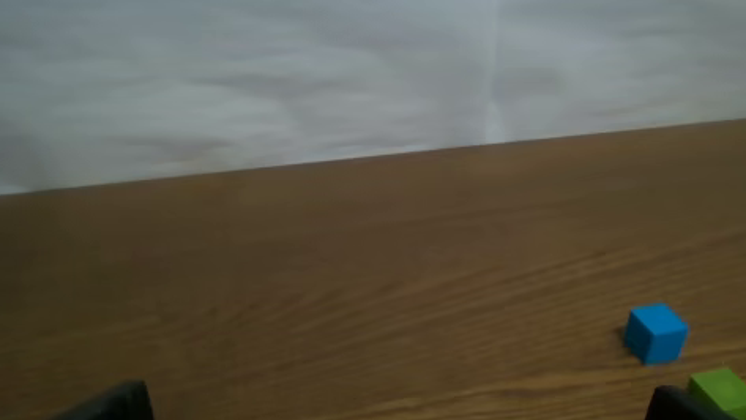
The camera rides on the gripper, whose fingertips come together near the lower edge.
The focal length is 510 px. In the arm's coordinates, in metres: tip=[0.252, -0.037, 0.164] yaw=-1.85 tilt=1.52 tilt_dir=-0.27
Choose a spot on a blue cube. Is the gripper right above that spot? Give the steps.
Blue cube: at (656, 332)
Spot straight below the gripper: below the image
Offset right in the image ≈ 0.152 m
Offset up in the image ≈ 0.193 m
Image right, in the arm's axes = (cos(yaw), sin(yaw)) = (cos(-1.85), sin(-1.85)) = (-0.276, -0.961)
Image up, in the arm's axes = (-sin(yaw), cos(yaw)) = (0.961, -0.276)
Move = offset right × image right + offset up × image up = 0.152 × (-0.276, -0.961) + 0.193 × (0.961, -0.276) = (0.144, -0.199) m
Target = tip + move = (0.252, -0.037) + (0.144, -0.199) = (0.396, -0.236) m
Distance to move = √(0.144² + (-0.199)²) = 0.246 m
Lined up (within 0.02 m)? 0.246 ≥ 0.02, so no
